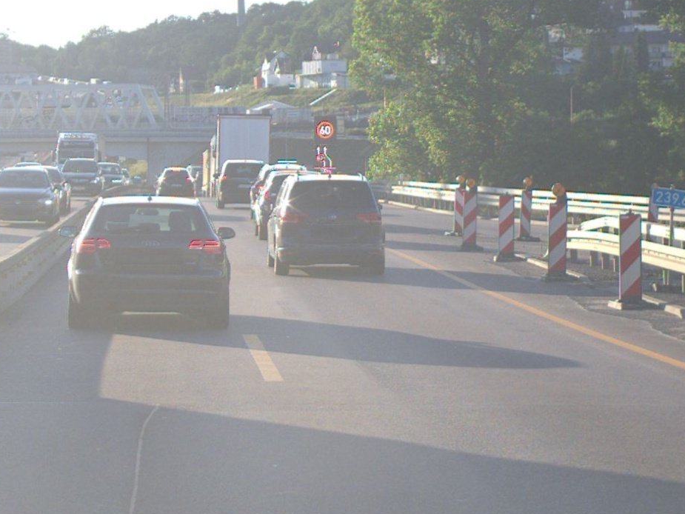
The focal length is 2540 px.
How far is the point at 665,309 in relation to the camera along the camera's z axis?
31863mm

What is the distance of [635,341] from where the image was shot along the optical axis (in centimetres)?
2610

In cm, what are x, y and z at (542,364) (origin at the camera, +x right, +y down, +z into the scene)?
(175, 94, 2244)

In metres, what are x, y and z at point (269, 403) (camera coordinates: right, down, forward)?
(-0.53, 1.06, 18.47)

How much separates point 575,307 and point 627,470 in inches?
696

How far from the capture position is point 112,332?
26247mm

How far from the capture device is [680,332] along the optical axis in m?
27.7

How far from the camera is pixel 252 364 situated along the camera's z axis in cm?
2206

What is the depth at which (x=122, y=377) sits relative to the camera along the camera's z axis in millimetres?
20638

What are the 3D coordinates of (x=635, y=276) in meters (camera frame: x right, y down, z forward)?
(4.49, 0.30, 39.38)

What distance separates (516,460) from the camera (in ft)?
48.7

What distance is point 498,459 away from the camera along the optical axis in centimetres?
1485

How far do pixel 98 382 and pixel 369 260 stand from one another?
20.0 m

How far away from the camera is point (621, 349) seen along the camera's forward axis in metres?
24.8
